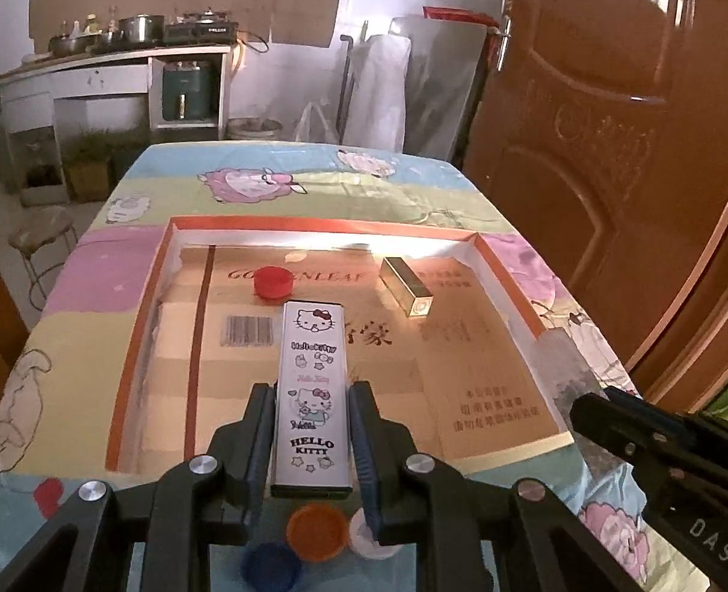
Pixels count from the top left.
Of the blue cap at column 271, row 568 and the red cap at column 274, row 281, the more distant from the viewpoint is the red cap.
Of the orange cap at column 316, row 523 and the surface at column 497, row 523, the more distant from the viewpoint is the orange cap at column 316, row 523.
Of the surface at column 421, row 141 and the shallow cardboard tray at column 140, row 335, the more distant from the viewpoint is the surface at column 421, row 141.
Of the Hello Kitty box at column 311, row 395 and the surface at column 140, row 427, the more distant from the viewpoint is the surface at column 140, row 427.
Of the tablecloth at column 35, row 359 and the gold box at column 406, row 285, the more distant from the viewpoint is the gold box.
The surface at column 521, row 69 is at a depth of 0.795 m.
